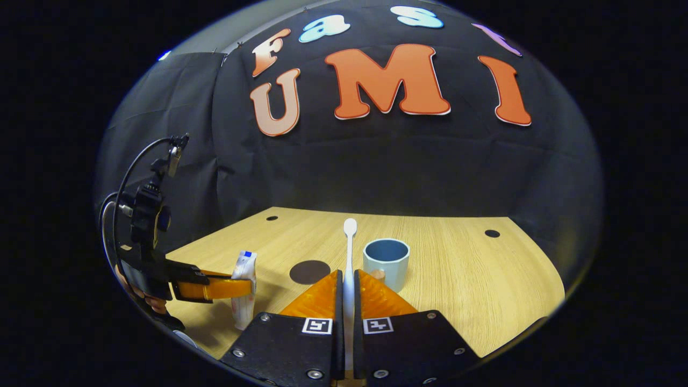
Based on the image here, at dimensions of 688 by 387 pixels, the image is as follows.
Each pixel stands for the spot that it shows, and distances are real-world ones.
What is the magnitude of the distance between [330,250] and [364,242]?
9.6cm

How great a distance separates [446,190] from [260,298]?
590mm

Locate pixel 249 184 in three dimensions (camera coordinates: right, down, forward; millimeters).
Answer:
(-446, -75, 707)

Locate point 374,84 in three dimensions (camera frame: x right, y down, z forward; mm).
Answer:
(81, -361, 374)

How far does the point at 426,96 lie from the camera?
13.52 inches

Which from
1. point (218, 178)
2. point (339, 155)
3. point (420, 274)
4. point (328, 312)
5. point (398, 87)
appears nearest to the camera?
point (328, 312)

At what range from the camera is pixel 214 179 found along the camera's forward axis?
63.0 centimetres

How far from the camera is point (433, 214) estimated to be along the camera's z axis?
0.538 metres

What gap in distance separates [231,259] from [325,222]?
347 millimetres

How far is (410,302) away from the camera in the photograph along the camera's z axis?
228mm

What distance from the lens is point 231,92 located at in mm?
508

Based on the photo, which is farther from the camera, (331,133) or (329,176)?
(329,176)

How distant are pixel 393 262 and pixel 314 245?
277mm

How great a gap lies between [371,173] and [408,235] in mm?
244

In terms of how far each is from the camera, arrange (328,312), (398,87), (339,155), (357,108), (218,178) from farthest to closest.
(218,178) → (339,155) → (357,108) → (398,87) → (328,312)

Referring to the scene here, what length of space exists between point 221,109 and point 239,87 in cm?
14.5

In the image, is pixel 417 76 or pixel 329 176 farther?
pixel 329 176

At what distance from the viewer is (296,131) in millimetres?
549

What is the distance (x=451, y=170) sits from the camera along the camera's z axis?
43.5 centimetres

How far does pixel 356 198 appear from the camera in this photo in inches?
24.23

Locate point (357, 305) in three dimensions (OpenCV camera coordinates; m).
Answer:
(0.007, 0.073, 0.084)

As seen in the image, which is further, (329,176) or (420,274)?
(329,176)

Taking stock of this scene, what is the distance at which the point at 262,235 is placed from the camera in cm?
52.3
